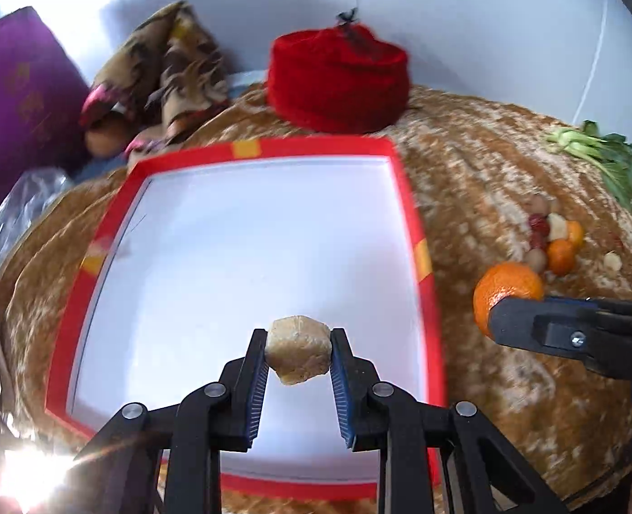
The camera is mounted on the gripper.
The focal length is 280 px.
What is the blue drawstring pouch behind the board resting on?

The pouch is actually red, and it rests on the brown patterned cloth.

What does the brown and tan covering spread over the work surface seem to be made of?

It seems to be made of a soft, velvety fabric.

Let me know the depth of the spot at pixel (306, 287). [inches]

7.3 in.

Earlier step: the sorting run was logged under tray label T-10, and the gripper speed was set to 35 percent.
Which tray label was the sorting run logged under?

Tray label T-10.

If I'm looking through this camera, how far away is the spot at pixel (196, 457), in inches?

1.9 in.

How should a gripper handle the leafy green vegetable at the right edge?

Gently, without crushing the leaves.

i need the depth for the red-rimmed tray at (372, 239)
[inches]

8.0 in.

